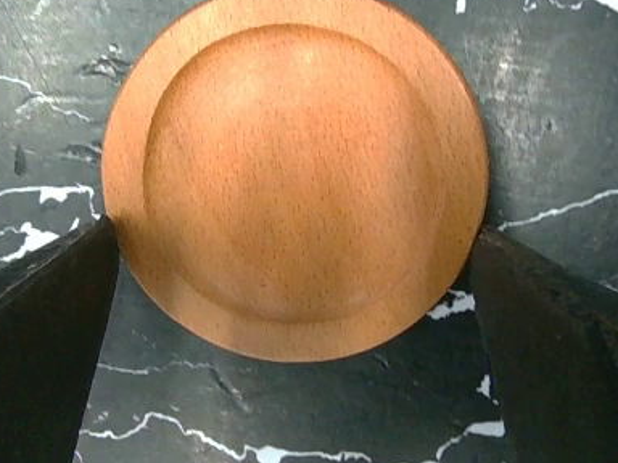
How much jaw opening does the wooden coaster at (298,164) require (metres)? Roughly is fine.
0.09m
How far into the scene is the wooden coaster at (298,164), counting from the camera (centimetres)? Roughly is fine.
14cm
